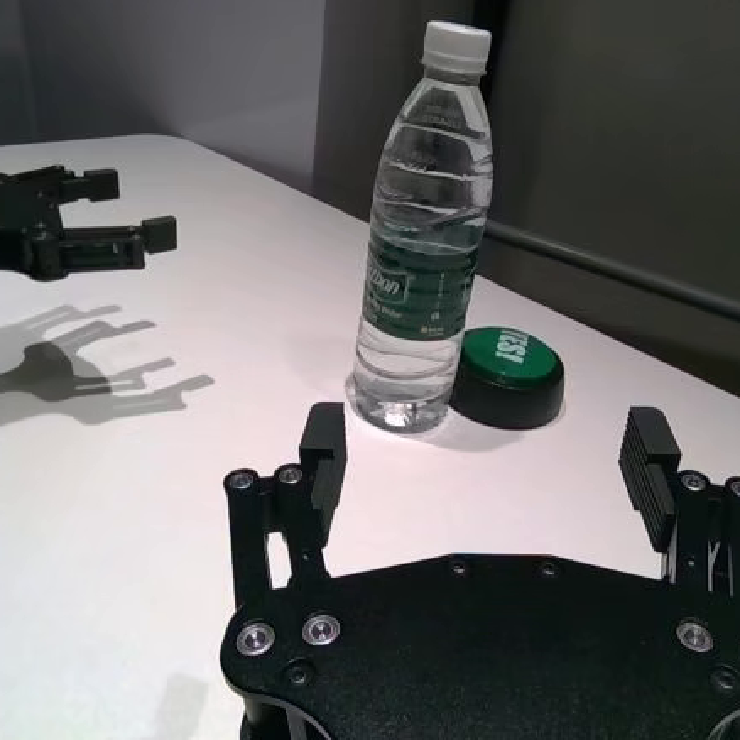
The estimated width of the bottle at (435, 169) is 5.9 centimeters.
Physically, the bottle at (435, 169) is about 22.7 centimeters in length.
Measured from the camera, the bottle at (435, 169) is 33.1 centimeters away.
